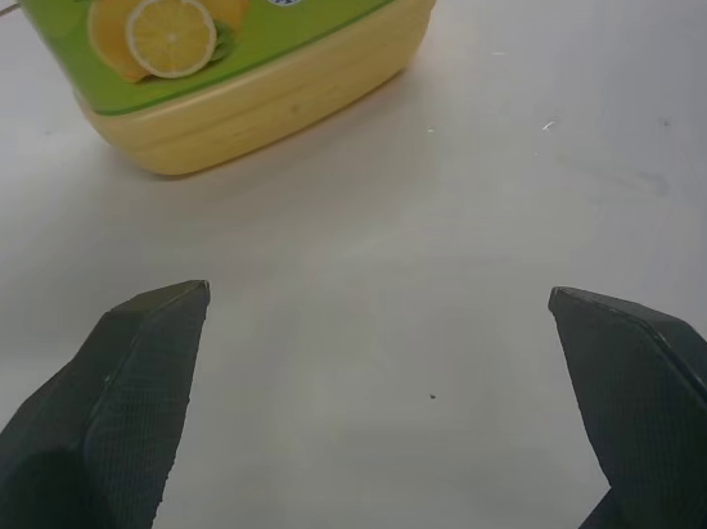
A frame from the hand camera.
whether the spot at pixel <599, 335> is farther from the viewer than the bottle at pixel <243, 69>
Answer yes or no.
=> no
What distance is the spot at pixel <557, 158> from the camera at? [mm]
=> around 202 mm
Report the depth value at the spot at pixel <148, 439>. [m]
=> around 0.069 m
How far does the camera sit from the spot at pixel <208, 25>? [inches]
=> around 6.5 in
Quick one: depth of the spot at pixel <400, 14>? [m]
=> around 0.196 m
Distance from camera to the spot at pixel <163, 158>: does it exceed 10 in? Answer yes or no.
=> no
